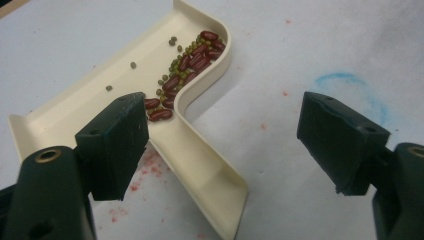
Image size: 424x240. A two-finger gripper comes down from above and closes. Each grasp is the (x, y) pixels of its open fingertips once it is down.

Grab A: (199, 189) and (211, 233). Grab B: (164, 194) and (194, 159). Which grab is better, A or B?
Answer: B

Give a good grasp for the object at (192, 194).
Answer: [[164, 191], [195, 164]]

